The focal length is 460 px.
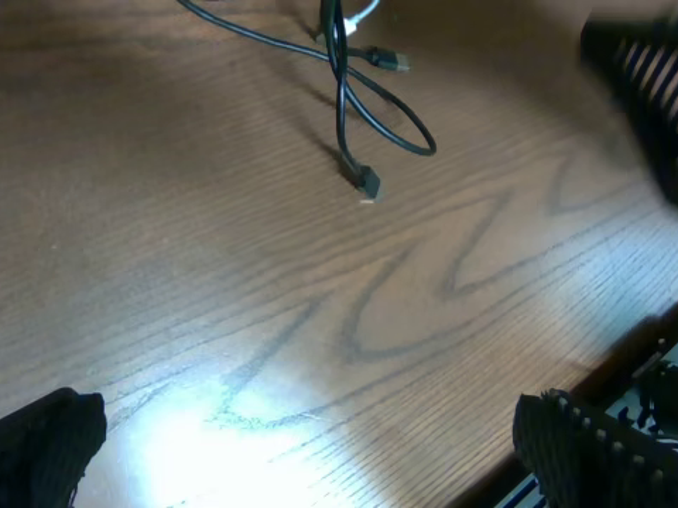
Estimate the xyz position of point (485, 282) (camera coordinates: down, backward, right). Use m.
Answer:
(0.024, -0.384, 0.119)

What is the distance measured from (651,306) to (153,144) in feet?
1.630

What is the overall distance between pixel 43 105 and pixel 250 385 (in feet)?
0.668

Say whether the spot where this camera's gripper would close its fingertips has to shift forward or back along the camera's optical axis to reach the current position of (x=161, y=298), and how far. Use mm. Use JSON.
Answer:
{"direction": "forward", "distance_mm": 173}

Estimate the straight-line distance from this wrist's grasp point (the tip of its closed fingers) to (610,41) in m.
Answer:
0.181

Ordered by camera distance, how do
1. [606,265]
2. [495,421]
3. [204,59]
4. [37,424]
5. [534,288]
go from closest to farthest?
[37,424]
[204,59]
[495,421]
[534,288]
[606,265]

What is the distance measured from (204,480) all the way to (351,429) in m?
0.104

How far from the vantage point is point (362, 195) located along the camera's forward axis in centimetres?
33.3

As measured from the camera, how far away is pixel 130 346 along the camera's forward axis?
0.259m

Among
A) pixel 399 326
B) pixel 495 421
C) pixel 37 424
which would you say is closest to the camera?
pixel 37 424

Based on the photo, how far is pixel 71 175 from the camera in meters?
0.248

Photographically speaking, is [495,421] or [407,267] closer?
[407,267]

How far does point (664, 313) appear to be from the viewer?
49.5 cm

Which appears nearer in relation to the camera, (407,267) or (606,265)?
(407,267)

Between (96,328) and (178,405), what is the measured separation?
2.63 inches

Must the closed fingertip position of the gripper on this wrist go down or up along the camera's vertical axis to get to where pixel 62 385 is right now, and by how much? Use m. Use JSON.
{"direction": "down", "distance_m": 0.039}

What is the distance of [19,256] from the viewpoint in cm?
23.5

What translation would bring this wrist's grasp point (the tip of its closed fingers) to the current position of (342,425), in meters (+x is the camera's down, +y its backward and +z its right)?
(0.086, -0.226, 0.008)

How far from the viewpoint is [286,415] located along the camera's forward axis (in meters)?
0.302

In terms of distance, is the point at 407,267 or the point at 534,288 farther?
the point at 534,288

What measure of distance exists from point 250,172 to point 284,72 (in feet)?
0.243

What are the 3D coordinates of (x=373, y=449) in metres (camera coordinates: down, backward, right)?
(0.141, -0.331, 0.024)

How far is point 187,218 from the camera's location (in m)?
0.276

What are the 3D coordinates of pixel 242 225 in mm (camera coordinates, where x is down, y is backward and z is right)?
(-19, -292, -62)

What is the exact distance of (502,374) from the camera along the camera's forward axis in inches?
15.32

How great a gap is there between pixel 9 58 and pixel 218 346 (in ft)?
0.651

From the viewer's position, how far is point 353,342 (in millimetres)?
326
